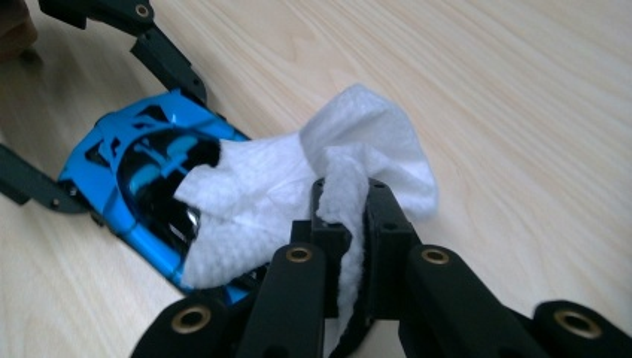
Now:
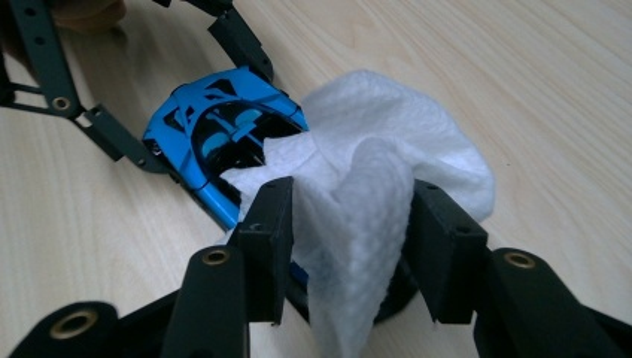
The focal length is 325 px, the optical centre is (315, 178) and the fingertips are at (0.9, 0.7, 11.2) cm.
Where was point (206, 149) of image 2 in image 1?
[134, 185]
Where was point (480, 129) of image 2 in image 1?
[427, 136]
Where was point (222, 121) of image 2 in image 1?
[152, 152]
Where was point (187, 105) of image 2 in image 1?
[112, 136]
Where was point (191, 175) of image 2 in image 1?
[117, 216]
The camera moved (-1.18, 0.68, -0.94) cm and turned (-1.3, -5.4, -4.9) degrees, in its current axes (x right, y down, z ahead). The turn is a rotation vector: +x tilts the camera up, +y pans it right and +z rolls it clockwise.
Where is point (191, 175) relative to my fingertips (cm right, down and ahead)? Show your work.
In image 1: (117, 216)
Lens distortion: small
With the camera's turn undone = (117, 216) rotated by (1.3, 5.4, 4.9) degrees = (155, 192)
Parallax in x = 155 - 191 = -36 px
Pixels from centre = 155 - 315 = -160 px
Depth = (focal length * move right - pixels from centre * move ahead) / parallax = (325 * (-1.18) - (-160) * (-0.94)) / (-36) = (-383.5 - 150.4) / (-36) = -533.9 / (-36) = 14.8 cm
Right of the camera = (x - centre x) * depth / focal length = (191 - 315) * 14.8 / 325 = -5.6 cm
Down from the camera = (y - centre y) * depth / focal length = (175 - 178) * 14.8 / 325 = -0.1 cm
Offset = (right, down, depth) - fingertips = (-5.6, -0.1, 14.8) - (0.9, 0.7, 11.2) = (-6.5, -0.8, 3.6) cm
Between the fingers? no
